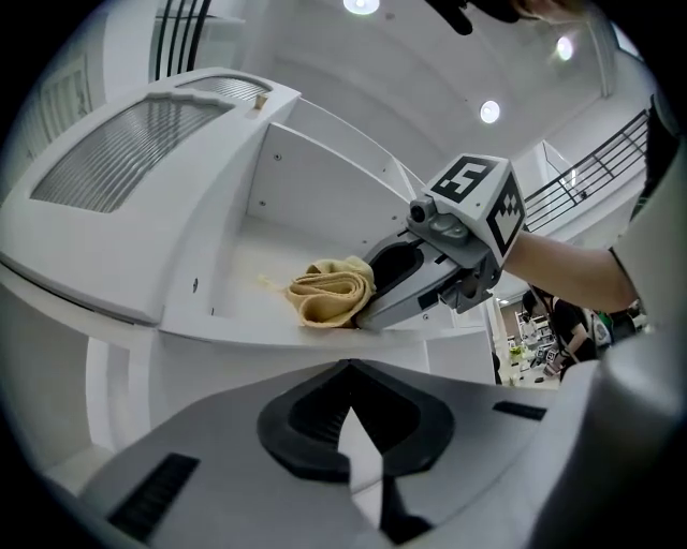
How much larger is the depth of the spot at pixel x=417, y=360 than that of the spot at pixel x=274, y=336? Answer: around 43.5 centimeters
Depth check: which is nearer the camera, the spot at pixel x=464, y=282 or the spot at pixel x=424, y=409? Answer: the spot at pixel x=424, y=409
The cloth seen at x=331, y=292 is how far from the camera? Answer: around 13.1 centimeters
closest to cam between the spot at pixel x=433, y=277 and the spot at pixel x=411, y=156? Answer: the spot at pixel x=433, y=277
